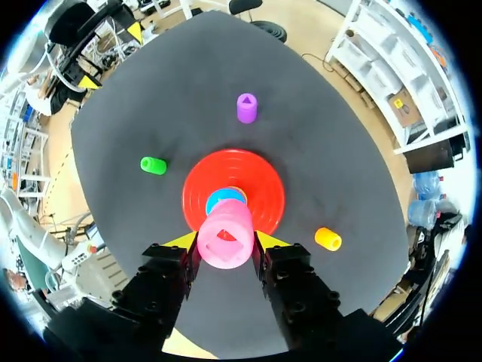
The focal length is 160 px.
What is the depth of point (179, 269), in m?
0.07
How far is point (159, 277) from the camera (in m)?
0.06
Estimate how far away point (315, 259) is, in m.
0.24
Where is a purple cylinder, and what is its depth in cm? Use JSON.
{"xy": [246, 101], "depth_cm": 23.4}
